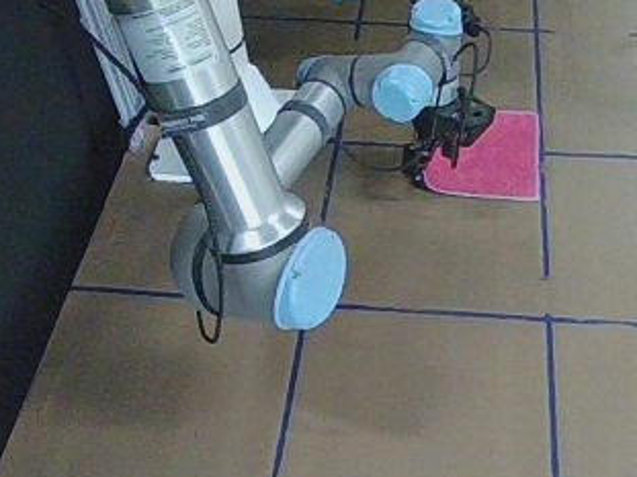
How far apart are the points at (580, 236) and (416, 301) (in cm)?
32.9
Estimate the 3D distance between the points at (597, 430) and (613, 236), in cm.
39.8
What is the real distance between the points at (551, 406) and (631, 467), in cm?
14.5
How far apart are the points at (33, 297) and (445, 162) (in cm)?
79.2
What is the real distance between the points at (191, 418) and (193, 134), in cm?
52.8
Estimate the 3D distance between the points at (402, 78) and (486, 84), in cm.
60.2
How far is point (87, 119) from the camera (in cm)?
148.5
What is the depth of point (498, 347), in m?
1.202
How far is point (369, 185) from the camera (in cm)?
141.0
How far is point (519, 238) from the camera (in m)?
1.336
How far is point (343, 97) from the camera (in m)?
1.104
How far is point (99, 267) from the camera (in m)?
1.293
